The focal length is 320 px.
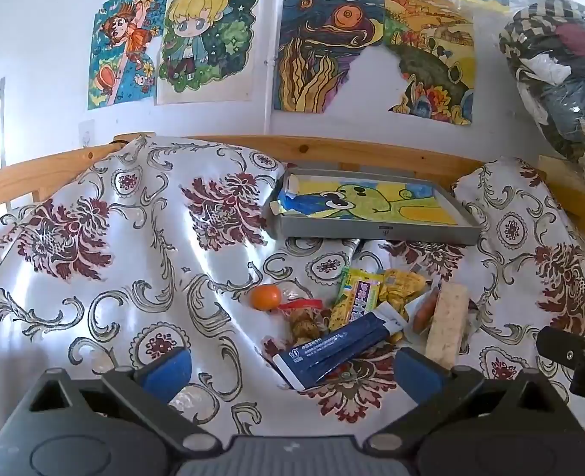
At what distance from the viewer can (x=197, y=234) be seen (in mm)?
445

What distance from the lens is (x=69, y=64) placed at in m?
0.70

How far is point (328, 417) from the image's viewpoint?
0.759 ft

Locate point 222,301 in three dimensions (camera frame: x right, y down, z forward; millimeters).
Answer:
(-81, 72, 355)

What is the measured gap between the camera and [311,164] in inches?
28.56

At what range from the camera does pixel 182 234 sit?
16.19 inches

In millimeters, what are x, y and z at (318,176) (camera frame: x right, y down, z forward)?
(59, -141, 716)

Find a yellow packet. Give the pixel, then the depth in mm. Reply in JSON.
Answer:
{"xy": [355, 298], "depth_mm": 390}

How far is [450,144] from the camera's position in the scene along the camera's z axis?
0.75 metres

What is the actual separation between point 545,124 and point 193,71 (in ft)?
2.88

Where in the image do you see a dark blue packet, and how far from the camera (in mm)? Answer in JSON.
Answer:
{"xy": [335, 350], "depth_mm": 306}

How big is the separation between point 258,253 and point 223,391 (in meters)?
0.25

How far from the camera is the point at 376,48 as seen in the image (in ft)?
2.25

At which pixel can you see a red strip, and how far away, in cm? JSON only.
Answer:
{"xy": [302, 304], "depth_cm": 40.0}

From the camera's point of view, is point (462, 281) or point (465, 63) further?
point (465, 63)

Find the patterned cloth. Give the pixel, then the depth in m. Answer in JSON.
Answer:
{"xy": [119, 241], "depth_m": 0.397}

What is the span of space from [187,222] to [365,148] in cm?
45.6

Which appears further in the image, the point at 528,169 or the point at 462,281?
the point at 528,169

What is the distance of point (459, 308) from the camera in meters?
0.32

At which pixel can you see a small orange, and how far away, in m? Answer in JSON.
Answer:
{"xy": [266, 296], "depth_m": 0.384}

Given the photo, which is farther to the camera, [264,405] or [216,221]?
[216,221]

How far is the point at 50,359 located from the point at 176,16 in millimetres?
857
